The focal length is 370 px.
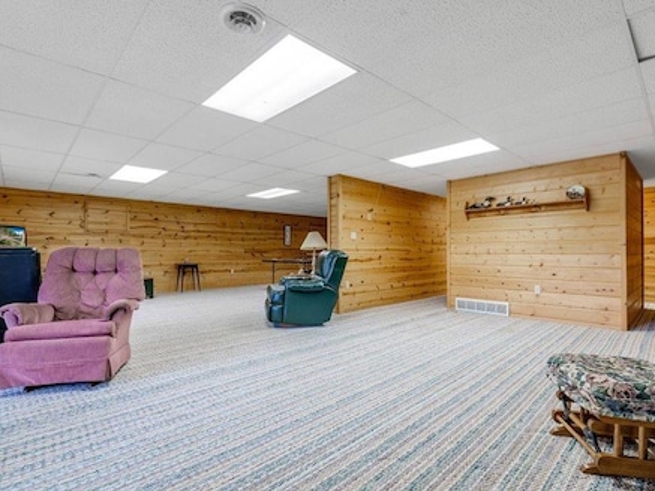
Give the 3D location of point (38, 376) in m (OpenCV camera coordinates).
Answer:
(-1.91, 0.87, 2.45)

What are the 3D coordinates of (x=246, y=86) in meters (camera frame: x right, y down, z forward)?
(-0.59, -1.17, 2.78)

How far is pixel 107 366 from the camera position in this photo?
2.56m

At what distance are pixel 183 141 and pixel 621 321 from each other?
5.47 metres

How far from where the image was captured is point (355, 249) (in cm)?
602

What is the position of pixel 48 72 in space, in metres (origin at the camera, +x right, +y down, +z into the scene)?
(-1.84, -1.14, 2.53)

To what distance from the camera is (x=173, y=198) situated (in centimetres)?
837

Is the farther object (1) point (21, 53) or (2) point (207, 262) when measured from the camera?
(2) point (207, 262)

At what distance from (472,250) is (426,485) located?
189 inches

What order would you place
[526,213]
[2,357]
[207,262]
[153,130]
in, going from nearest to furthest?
1. [2,357]
2. [153,130]
3. [526,213]
4. [207,262]

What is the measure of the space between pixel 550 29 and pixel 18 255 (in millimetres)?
4254

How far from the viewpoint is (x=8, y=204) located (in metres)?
7.22

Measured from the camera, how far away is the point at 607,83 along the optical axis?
2.61m

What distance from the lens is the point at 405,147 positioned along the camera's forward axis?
428 centimetres

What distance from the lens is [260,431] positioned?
192 centimetres

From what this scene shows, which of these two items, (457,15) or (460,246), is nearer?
(457,15)

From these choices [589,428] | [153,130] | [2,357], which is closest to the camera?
[589,428]

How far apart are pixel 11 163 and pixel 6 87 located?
319 centimetres

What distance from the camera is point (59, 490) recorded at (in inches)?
57.4

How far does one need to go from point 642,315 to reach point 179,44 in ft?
22.1

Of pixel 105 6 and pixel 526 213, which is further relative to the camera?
pixel 526 213

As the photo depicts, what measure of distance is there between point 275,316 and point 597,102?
3.85 meters

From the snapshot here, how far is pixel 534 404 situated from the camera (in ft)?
7.16
